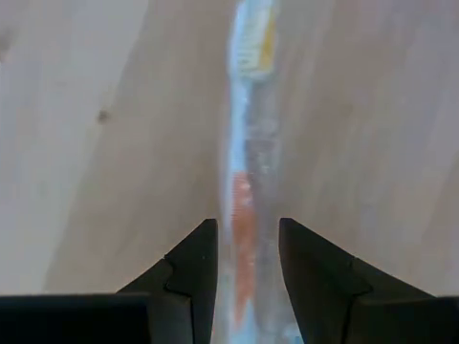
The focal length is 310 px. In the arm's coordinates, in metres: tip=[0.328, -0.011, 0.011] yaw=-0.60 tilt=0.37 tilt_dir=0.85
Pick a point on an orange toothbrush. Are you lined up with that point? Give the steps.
Orange toothbrush: at (243, 164)
Going straight down, the gripper lands at: (240, 222)
Error right in the image ~ 0.001 m
Error up in the image ~ 0.024 m
Image right, in the arm's axes = (cos(yaw), sin(yaw)) = (cos(-0.60), sin(-0.60)) = (0.825, -0.565)
Image up, in the arm's axes = (-sin(yaw), cos(yaw)) = (0.565, 0.825)
Move = error right * image right + error up * image up = 0.001 * (0.825, -0.565) + 0.024 * (0.565, 0.825) = (0.014, 0.019) m
New position = tip + move = (0.328, -0.011) + (0.014, 0.019) = (0.342, 0.008) m
Length of the move = sqrt(0.014**2 + 0.019**2) = 0.024 m
Lined up (within 0.02 m)? 0.024 >= 0.02, so no
